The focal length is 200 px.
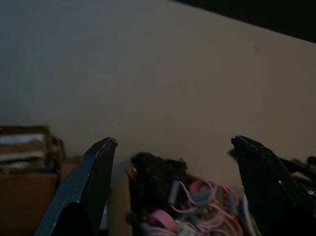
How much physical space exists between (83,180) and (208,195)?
76.6 centimetres

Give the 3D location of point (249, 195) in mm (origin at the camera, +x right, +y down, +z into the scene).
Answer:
(42, 37, 94)

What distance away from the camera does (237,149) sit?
0.354 feet

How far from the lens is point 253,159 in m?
0.089

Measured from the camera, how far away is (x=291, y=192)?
0.067 meters

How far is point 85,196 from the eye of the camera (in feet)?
0.220

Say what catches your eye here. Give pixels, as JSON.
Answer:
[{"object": "black bag", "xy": [153, 171]}]

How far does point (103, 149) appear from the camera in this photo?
0.091 metres

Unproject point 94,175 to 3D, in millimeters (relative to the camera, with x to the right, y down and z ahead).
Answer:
(-24, 22, 75)

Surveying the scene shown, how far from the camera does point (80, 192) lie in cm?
6.6

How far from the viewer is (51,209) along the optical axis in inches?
2.49

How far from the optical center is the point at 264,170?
80 mm
